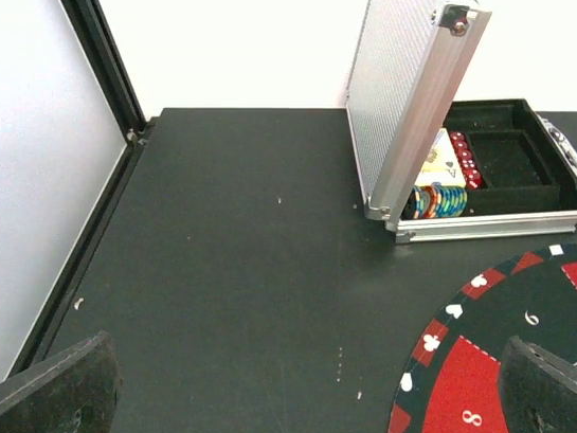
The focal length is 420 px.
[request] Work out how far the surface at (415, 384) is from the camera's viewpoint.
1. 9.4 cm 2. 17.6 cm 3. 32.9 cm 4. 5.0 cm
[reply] 3
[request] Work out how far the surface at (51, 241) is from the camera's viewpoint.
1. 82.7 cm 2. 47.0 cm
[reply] 2
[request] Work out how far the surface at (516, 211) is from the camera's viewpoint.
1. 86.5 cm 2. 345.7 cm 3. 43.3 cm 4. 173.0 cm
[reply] 3
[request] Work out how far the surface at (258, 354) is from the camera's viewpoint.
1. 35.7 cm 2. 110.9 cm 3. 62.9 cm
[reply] 1
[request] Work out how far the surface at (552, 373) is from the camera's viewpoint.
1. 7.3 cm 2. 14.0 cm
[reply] 1
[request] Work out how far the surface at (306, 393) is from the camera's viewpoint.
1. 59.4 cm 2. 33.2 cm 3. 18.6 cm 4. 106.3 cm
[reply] 2
